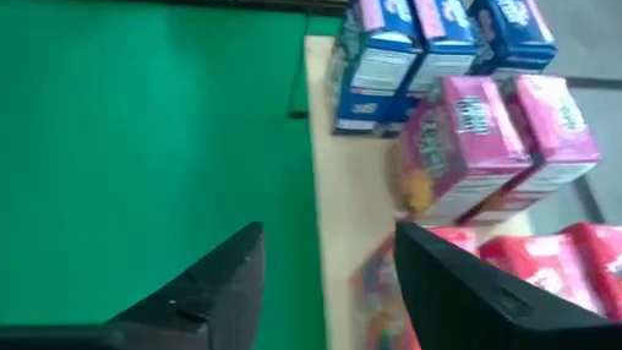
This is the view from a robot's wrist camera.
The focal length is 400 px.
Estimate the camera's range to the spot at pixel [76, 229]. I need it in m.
0.443 m
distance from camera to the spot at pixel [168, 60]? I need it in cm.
57.5 cm
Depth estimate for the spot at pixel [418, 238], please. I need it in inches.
3.7 in
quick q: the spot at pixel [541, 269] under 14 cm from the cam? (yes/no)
no
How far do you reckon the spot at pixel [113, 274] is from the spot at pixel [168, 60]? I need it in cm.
31.4 cm
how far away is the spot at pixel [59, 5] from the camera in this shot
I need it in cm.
59.3 cm
